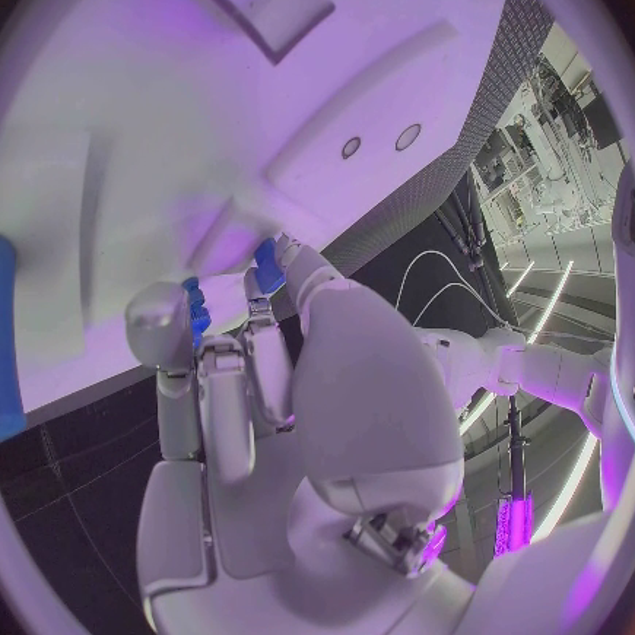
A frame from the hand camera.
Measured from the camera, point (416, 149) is 12.7 cm away.
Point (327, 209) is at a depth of 14.0 cm.
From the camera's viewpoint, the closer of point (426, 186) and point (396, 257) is point (426, 186).
